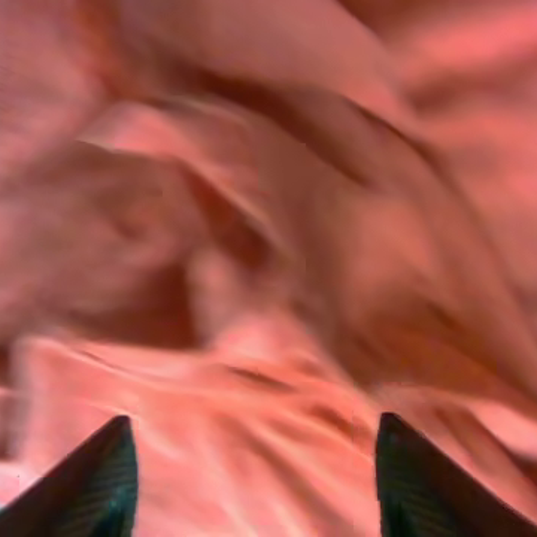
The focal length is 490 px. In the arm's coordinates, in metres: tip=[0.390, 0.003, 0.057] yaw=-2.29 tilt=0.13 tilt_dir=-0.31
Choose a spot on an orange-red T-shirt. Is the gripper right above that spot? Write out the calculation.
Orange-red T-shirt: at (407, 209)
Where the gripper would land: (266, 317)
Gap right in the picture ≈ 0.041 m
Gap up in the picture ≈ 0.032 m
Picture right, in the arm's axes = (cos(yaw), sin(yaw)) = (cos(-2.29), sin(-2.29)) = (-0.659, -0.752)
Picture up, in the arm's axes = (-sin(yaw), cos(yaw)) = (0.752, -0.659)
Move = gap right × picture right + gap up × picture up = 0.041 × (-0.659, -0.752) + 0.032 × (0.752, -0.659) = (-0.003, -0.052) m
Target = tip + move = (0.390, 0.003) + (-0.003, -0.052) = (0.387, -0.049) m
Length of the move = √((-0.003)² + (-0.052)²) = 0.052 m
Lined up (within 0.02 m)? 0.052 ≥ 0.02, so no
